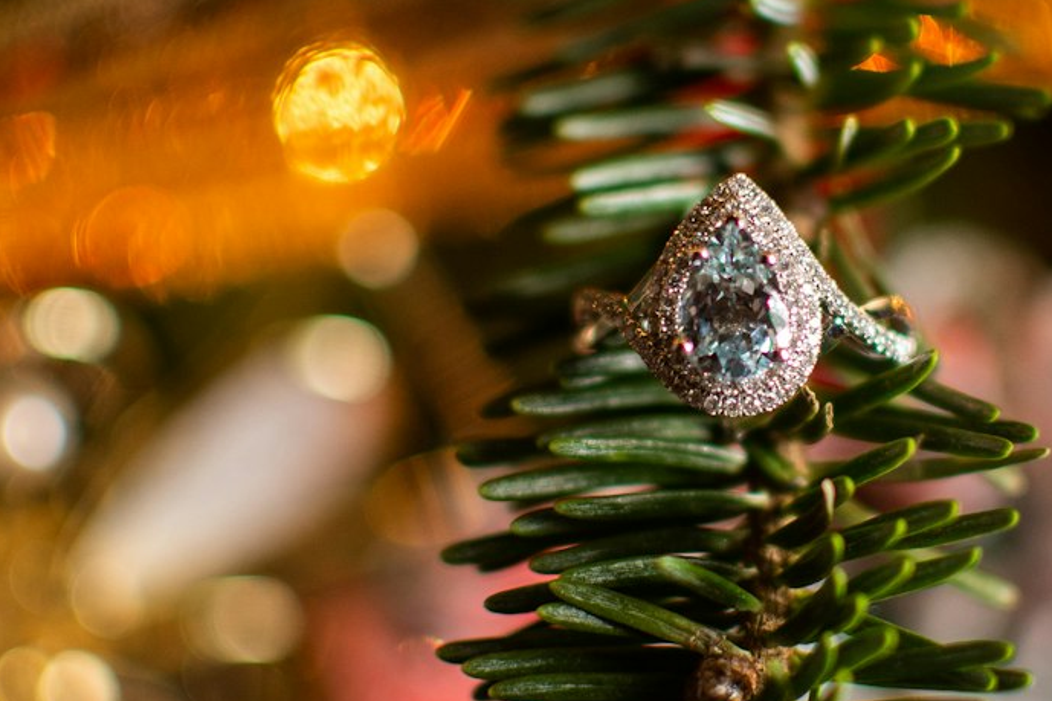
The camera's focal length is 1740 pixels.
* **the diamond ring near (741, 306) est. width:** 0.019 m.
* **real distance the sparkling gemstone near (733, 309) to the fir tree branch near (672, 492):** 0.015 m.
